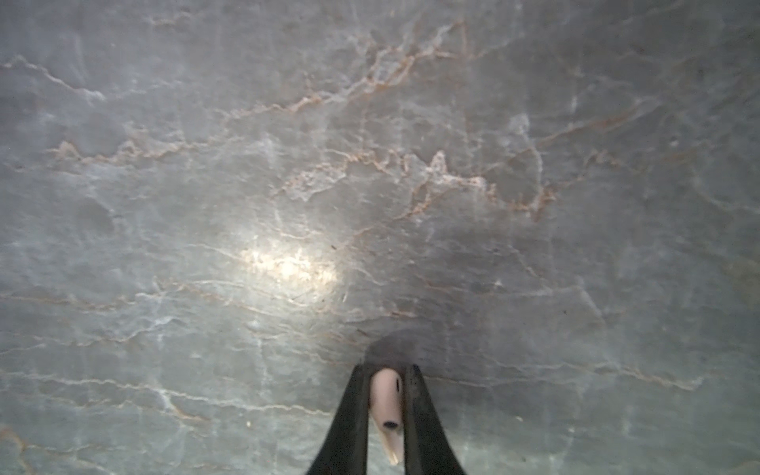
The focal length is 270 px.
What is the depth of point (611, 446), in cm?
9.6
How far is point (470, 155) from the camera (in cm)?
8.0
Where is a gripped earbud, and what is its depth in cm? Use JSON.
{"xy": [386, 395], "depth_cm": 9.1}
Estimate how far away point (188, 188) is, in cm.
9.0
